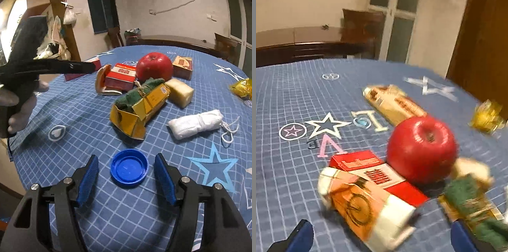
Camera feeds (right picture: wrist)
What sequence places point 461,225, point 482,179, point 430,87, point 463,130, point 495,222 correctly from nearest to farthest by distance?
point 461,225, point 495,222, point 482,179, point 463,130, point 430,87

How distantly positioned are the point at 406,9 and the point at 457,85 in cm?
109.9

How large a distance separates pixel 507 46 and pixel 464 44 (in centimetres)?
47.6

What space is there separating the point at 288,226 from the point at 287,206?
2.3cm

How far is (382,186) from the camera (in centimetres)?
17.2

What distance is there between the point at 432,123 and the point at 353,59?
0.463 m

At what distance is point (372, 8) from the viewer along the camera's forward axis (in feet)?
6.373

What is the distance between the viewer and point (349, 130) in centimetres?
29.1

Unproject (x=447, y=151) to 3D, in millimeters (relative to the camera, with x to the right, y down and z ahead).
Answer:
(69, 26, 203)

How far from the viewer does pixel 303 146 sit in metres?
0.246

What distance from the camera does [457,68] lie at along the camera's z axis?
2.025 meters

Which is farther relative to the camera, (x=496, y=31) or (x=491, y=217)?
(x=496, y=31)

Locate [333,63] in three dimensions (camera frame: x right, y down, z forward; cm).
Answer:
(-13.9, -18.5, 55.2)

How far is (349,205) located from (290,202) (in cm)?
7.3

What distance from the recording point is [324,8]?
5.648 ft

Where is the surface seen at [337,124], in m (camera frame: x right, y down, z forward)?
(-0.068, -0.004, 0.300)

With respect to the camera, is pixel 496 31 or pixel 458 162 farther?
pixel 496 31

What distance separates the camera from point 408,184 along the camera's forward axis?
0.194 m

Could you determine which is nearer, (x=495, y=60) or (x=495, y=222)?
(x=495, y=222)

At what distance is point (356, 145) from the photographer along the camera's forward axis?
0.861 feet

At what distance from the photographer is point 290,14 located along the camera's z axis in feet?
5.268

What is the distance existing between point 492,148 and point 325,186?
0.303 metres

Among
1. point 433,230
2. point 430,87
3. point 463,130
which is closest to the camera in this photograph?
point 433,230
